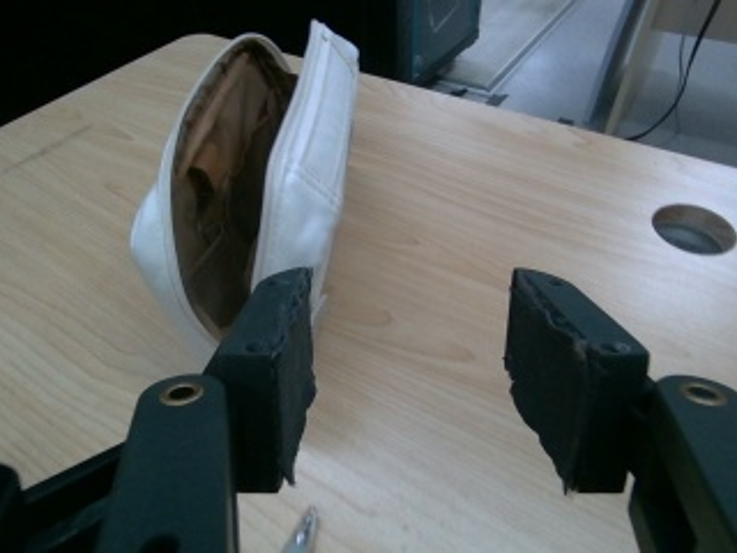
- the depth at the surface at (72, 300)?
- Close to 305 mm.
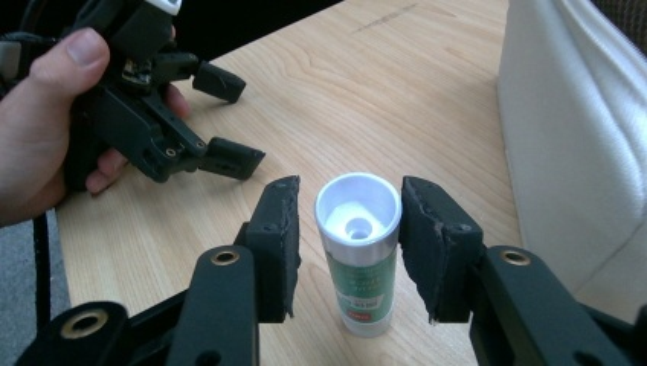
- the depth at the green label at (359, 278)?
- Close to 95 mm.
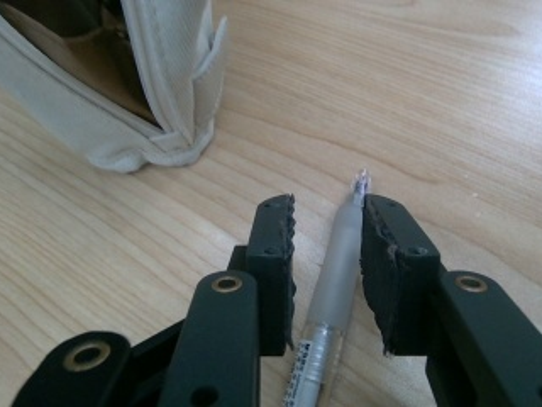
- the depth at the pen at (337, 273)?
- Close to 107 mm.
